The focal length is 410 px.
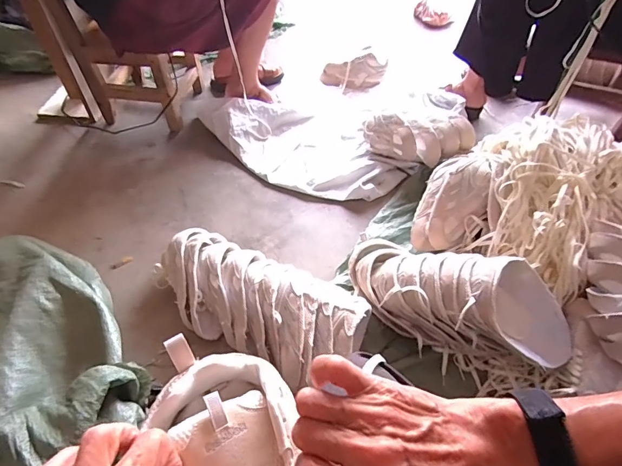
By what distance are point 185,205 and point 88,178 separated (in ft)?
1.087

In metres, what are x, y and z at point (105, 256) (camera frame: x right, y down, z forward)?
(-0.507, 0.058, 1.009)

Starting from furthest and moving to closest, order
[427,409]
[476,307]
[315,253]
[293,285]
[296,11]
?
[296,11] > [315,253] > [293,285] > [476,307] > [427,409]

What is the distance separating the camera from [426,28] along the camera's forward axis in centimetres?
196.5

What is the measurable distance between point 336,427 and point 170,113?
1268mm

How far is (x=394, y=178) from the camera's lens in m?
1.218

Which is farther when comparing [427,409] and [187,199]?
[187,199]

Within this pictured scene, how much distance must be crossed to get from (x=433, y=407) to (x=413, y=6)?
212.8 cm

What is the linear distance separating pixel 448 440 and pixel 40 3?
1389 millimetres

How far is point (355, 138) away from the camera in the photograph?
133.0 centimetres

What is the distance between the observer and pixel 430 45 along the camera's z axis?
6.514ft

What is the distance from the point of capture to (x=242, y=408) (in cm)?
30.2

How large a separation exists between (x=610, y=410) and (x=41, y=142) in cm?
154.3

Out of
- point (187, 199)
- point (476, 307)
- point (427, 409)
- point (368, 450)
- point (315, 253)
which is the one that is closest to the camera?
point (368, 450)

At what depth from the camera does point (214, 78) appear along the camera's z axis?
1528 millimetres

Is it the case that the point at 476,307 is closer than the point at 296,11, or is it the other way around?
the point at 476,307

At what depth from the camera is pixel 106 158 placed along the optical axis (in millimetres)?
1275

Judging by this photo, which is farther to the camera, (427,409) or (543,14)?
(543,14)

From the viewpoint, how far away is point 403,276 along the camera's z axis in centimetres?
80.5

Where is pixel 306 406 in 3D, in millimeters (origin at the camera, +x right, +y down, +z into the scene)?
(-3, 109, 255)

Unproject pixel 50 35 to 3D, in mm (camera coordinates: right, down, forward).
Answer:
(-755, -571, 1182)

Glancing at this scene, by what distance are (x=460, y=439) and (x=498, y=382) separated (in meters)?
0.650

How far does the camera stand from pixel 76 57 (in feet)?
3.970
